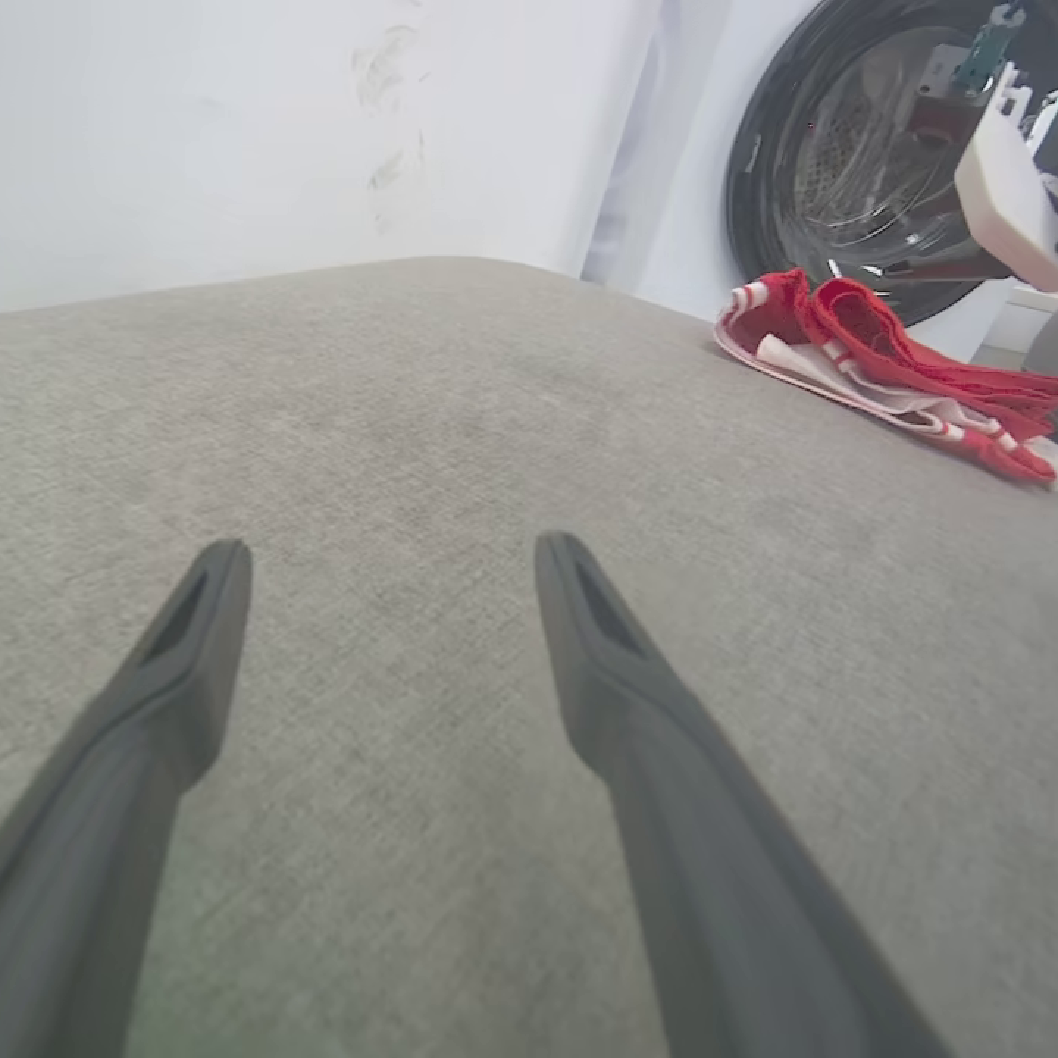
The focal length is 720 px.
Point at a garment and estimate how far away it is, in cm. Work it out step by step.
Location: (885, 369)
Opposite edges: (732, 294), (1050, 431)
Size in the image = sqrt((1050 - 732)^2 + (431 - 294)^2) = 346 px
Physical size: about 16.5 cm
Depth = focal length * physical size / size in the image = 720 * 16.5 / 346 = 34.3 cm
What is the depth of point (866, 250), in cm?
102.1
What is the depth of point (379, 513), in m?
0.192
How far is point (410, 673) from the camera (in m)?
0.146
